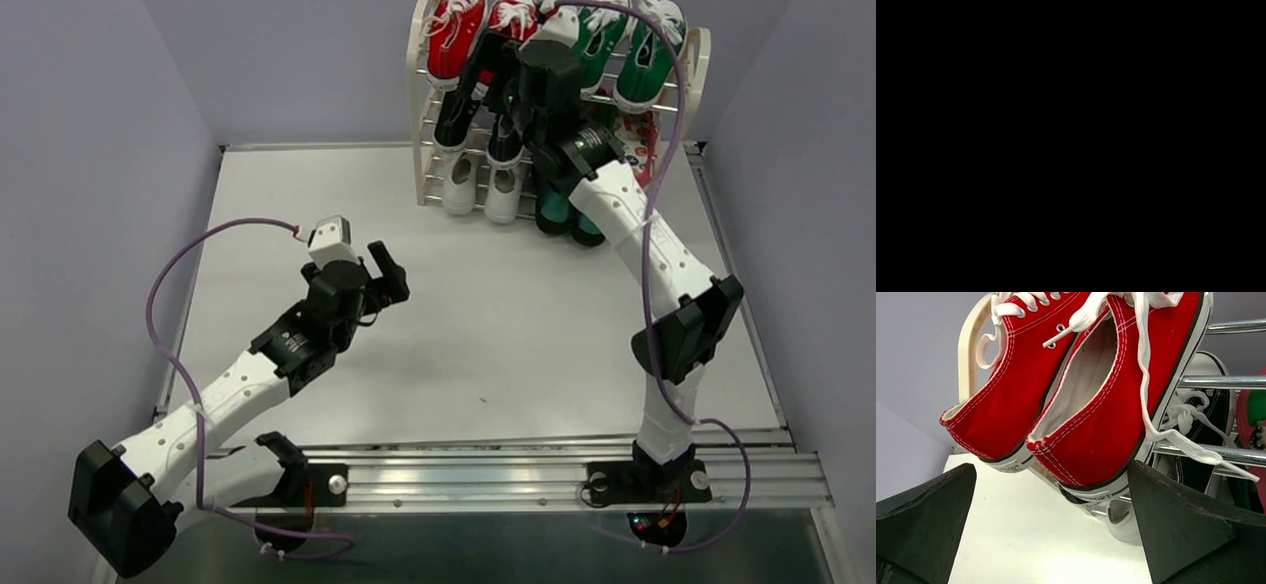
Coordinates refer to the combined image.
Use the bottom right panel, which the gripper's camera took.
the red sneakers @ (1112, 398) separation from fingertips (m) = 0.051
